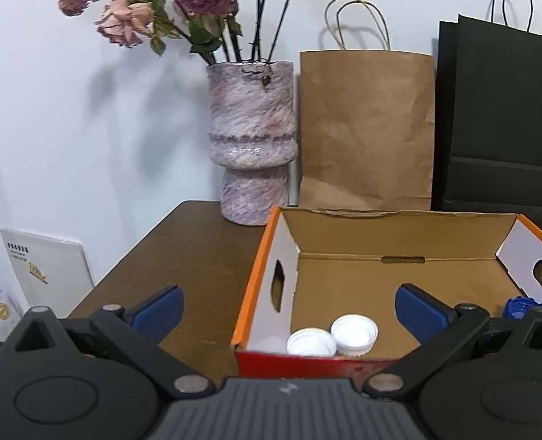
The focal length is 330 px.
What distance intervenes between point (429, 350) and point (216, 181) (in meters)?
0.573

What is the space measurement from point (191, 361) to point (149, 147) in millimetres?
468

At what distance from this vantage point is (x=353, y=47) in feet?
1.531

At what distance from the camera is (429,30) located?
42.5cm

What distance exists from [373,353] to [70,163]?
73.5cm

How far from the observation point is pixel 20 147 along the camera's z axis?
27.20 inches

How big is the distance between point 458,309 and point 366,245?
314 mm

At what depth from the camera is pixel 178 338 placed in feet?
0.964

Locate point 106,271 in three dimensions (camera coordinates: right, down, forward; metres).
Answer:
(-0.430, 0.137, 0.790)

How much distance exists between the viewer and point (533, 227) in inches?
12.53

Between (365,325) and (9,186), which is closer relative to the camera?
(365,325)

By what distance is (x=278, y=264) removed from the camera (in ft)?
1.067

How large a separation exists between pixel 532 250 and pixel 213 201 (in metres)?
0.517

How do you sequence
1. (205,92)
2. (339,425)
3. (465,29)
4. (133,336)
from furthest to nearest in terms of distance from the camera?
(205,92) → (465,29) → (133,336) → (339,425)

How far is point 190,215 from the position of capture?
54.9 centimetres

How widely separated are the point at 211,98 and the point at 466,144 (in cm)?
36.3

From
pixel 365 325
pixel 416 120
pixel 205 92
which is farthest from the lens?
pixel 205 92

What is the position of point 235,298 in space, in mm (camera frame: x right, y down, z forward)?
(-39, 85, 351)

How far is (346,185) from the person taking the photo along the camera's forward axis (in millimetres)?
495

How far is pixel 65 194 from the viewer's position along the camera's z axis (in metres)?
0.715

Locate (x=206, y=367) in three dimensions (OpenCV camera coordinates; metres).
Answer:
(-0.057, 0.127, 0.263)

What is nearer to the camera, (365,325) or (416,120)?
(365,325)

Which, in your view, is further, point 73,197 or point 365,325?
point 73,197
